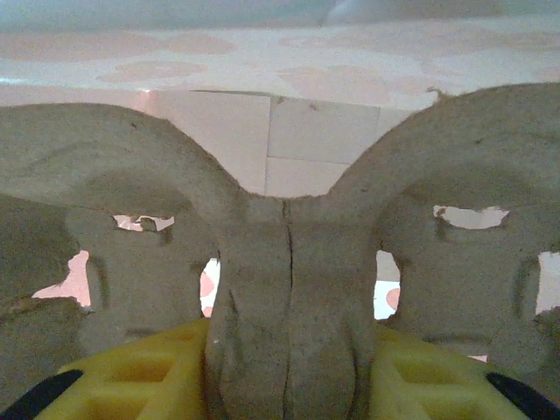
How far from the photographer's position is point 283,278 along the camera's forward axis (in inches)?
2.70

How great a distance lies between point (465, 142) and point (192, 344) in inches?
2.68

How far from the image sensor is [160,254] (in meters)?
0.095

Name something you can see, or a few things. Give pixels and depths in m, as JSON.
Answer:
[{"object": "pulp carrier", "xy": [289, 254], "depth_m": 0.069}]

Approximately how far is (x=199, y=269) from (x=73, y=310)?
0.047 metres

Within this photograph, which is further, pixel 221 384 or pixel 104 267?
pixel 104 267

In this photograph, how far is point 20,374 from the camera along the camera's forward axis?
97 mm

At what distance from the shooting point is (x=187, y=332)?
3.12 inches

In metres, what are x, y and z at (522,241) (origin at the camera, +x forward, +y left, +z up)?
(0.091, -0.065, -0.009)

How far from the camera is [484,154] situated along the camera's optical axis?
2.57 inches

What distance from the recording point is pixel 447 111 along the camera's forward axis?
62mm

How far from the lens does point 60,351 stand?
105 millimetres

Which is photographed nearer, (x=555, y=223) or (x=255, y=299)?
(x=255, y=299)

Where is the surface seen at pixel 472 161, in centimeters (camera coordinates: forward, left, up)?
(6.6, -3.8, 0.9)

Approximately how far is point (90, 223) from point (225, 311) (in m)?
0.054

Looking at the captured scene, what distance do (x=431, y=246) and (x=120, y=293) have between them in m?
0.087

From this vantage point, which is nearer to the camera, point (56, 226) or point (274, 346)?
point (274, 346)

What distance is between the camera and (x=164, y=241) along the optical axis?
0.311 ft
